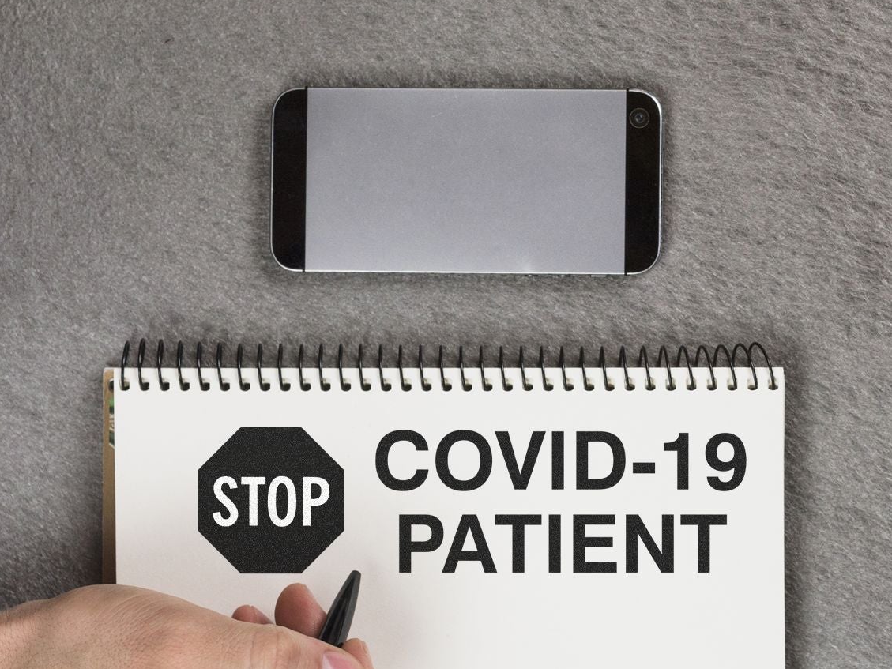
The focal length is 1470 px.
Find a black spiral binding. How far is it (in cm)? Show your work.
Pixel: (483, 383)
Opposite edges: (118, 373), (773, 369)
Span in pixels = √((773 − 118)² + (373 − 369)²) = 655 px
Physical span ≈ 20.9 cm
Depth = focal length × physical span ÷ span in pixels = 1470 × 20.9 ÷ 655 = 46.9 cm
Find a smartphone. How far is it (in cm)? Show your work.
Pixel: (467, 182)
Opposite edges: (271, 178), (659, 185)
Span in pixels = √((659 − 271)² + (185 − 178)²) = 388 px
Physical span ≈ 12.4 cm
Depth = focal length × physical span ÷ span in pixels = 1470 × 12.4 ÷ 388 = 47.0 cm
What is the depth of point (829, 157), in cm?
47.2
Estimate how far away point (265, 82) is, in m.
0.475
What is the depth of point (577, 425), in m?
0.471
